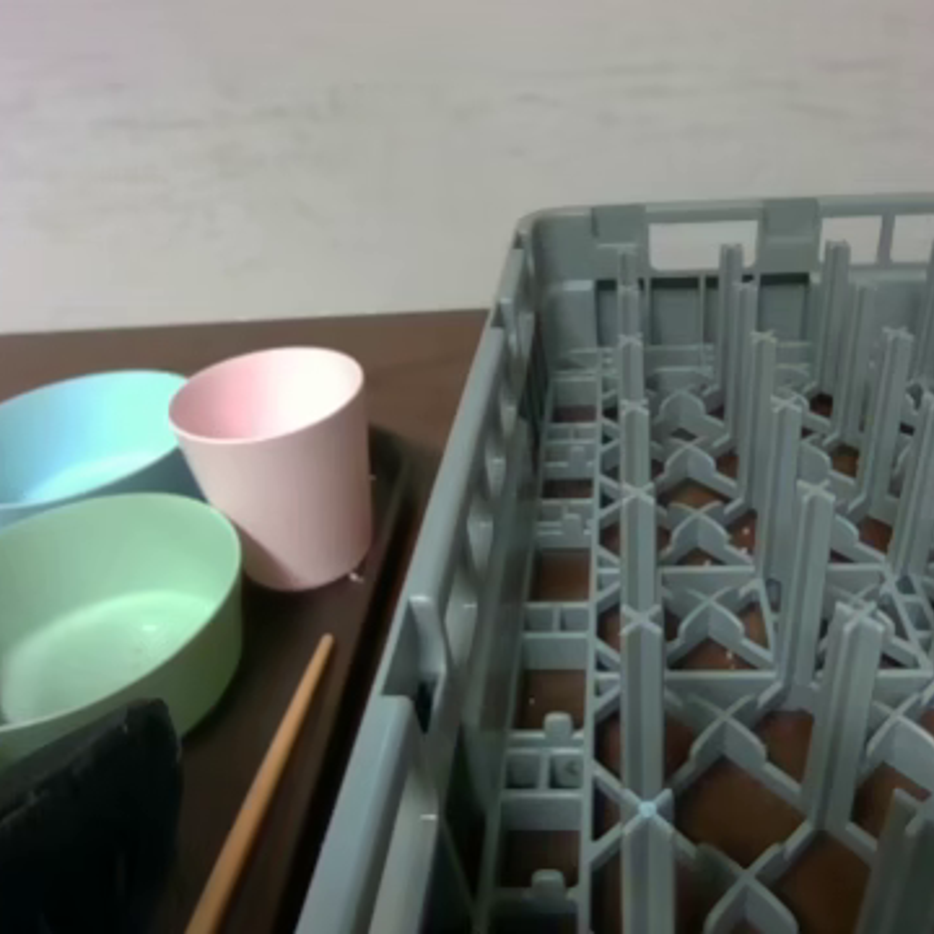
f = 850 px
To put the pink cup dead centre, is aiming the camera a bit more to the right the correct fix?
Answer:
no
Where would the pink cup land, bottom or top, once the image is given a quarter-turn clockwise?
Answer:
top
